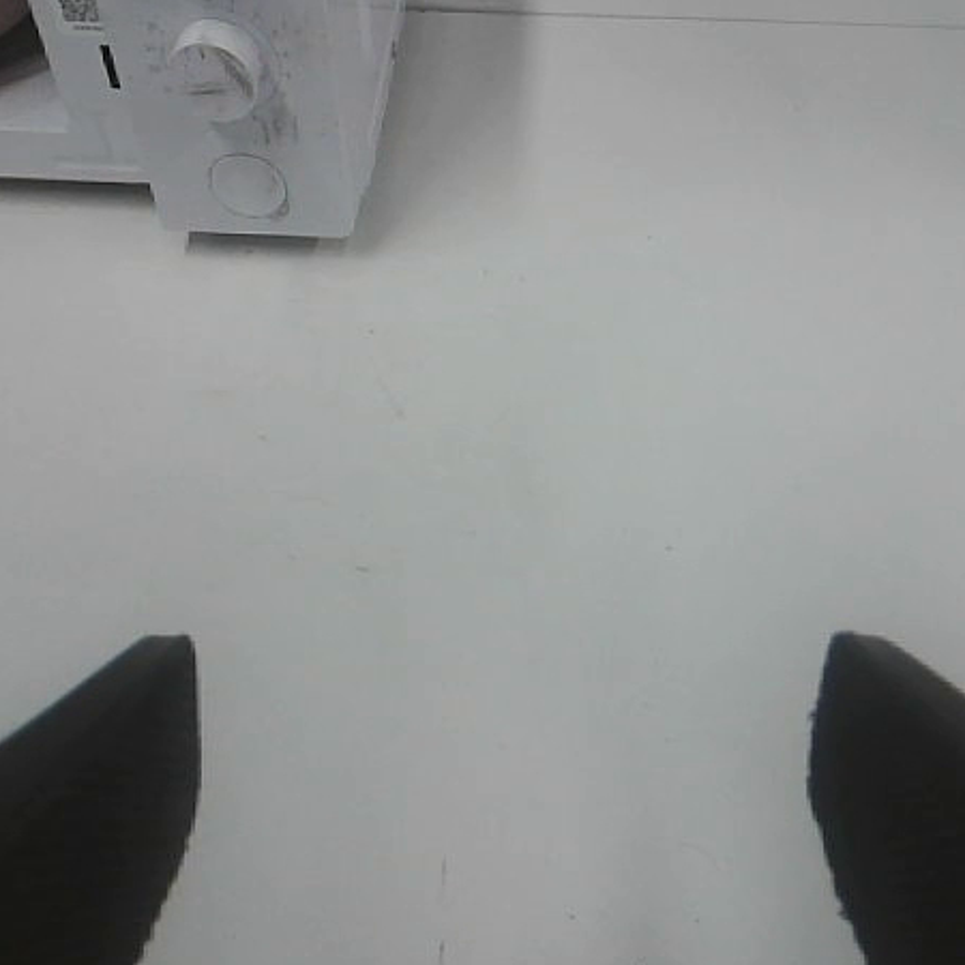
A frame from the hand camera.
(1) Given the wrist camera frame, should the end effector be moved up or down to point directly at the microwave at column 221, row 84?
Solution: up
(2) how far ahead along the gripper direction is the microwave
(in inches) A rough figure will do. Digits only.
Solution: 14
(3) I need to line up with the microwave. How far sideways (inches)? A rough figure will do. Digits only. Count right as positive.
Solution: -4
